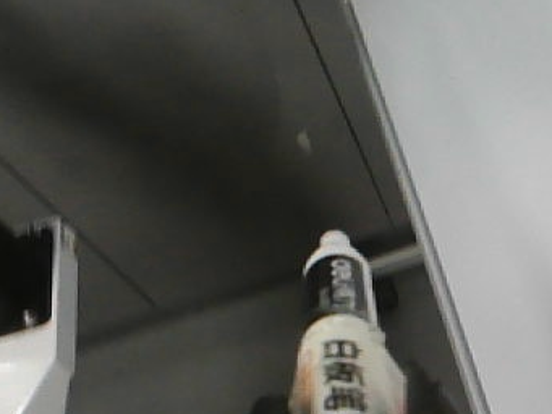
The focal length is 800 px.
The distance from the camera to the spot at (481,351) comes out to 47.7 cm.
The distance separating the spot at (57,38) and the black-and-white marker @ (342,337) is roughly 83.2 cm.
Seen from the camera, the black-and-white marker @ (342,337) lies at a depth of 13.8 cm.
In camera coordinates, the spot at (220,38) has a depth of 92.7 cm.
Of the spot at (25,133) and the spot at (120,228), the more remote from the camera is the spot at (120,228).
